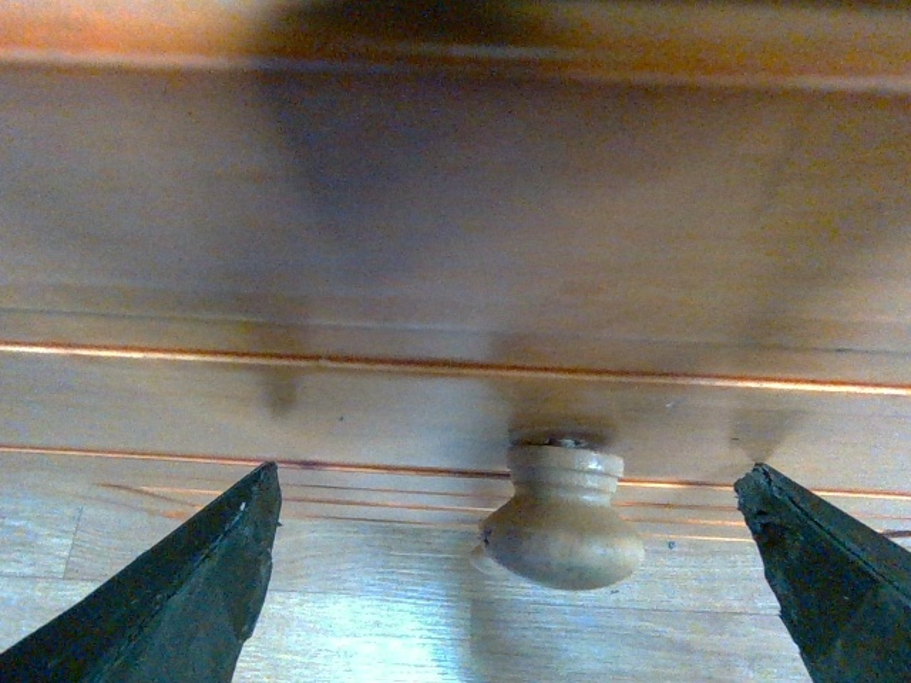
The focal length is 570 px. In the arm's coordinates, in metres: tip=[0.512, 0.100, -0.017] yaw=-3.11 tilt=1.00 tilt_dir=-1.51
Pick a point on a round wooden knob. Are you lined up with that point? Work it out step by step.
Round wooden knob: pixel (562, 515)
Where the gripper would land if lowered straight down: (500, 475)
Offset right in the image ~ 0.009 m
Offset up in the image ~ -0.009 m
Image right, in the arm's axes = (cos(yaw), sin(yaw)) = (cos(-3.11), sin(-3.11)) = (-1.000, -0.032)
Image up, in the arm's axes = (-sin(yaw), cos(yaw)) = (0.032, -1.000)
Move = offset right * image right + offset up * image up = 0.009 * (-1.000, -0.032) + (-0.009) * (0.032, -1.000) = (-0.009, 0.009) m
Goal = tip + move = (0.512, 0.100) + (-0.009, 0.009) = (0.503, 0.109) m
Length of the move = sqrt((-0.009)**2 + 0.009**2) = 0.013 m
Lined up (within 0.02 m)? 0.013 < 0.02, so yes
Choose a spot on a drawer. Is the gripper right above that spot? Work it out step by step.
Drawer: pixel (427, 214)
Where the gripper would land if lowered straight down: (500, 475)
Offset right in the image ~ -0.007 m
Offset up in the image ~ 0.002 m
Image right, in the arm's axes = (cos(yaw), sin(yaw)) = (cos(-3.11), sin(-3.11)) = (-1.000, -0.032)
Image up, in the arm's axes = (-sin(yaw), cos(yaw)) = (0.032, -1.000)
Move = offset right * image right + offset up * image up = -0.007 * (-1.000, -0.032) + 0.002 * (0.032, -1.000) = (0.007, -0.002) m
Goal = tip + move = (0.512, 0.100) + (0.007, -0.002) = (0.519, 0.098) m
Length of the move = sqrt(0.007**2 + (-0.002)**2) = 0.007 m
Lined up (within 0.02 m)? 0.007 < 0.02, so yes
